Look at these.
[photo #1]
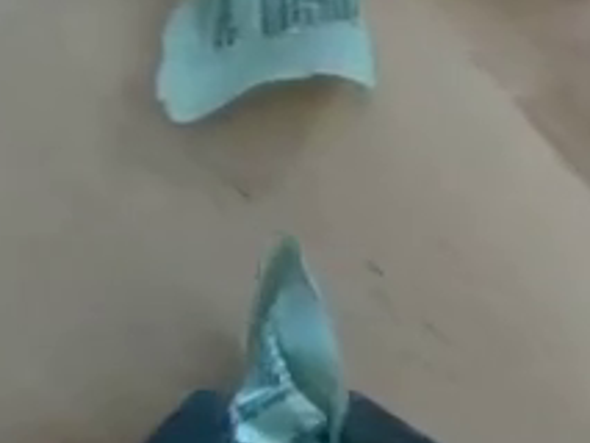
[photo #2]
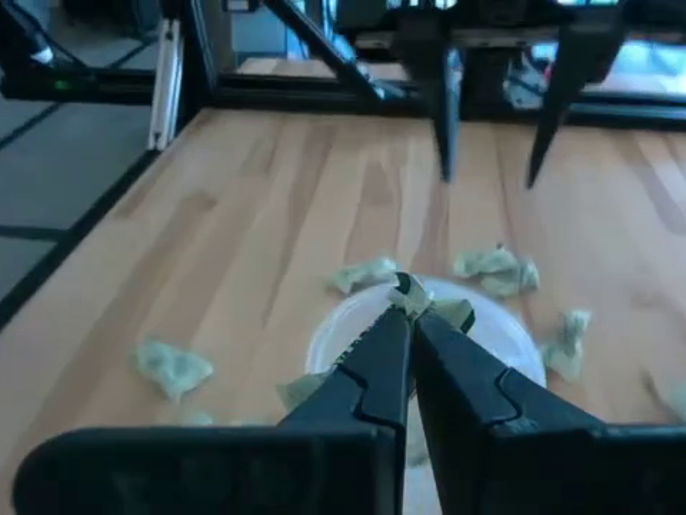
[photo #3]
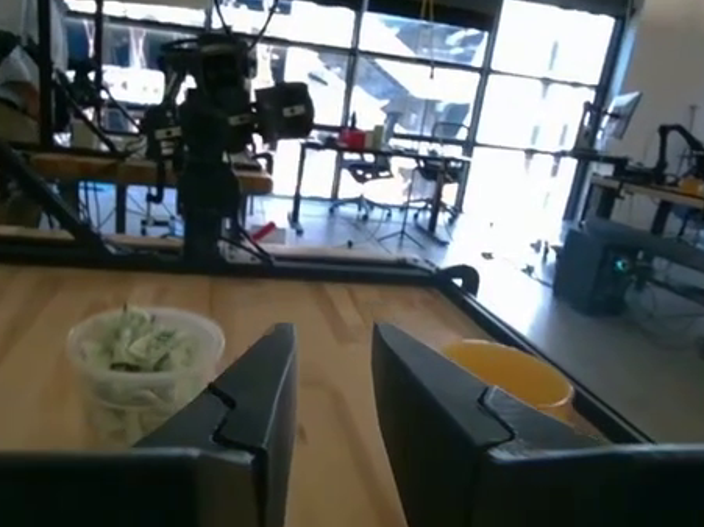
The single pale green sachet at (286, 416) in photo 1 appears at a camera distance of 9.9 cm.
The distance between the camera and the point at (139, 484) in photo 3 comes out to 3.3 cm.
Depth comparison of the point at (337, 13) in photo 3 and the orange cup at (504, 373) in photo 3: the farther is the point at (337, 13) in photo 3.
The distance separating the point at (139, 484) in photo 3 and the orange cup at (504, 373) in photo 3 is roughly 36.0 cm.
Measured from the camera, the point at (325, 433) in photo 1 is 9.9 cm away.
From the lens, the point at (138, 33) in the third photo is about 363.9 cm away.
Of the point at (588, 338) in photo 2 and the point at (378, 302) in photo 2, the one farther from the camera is the point at (588, 338) in photo 2.
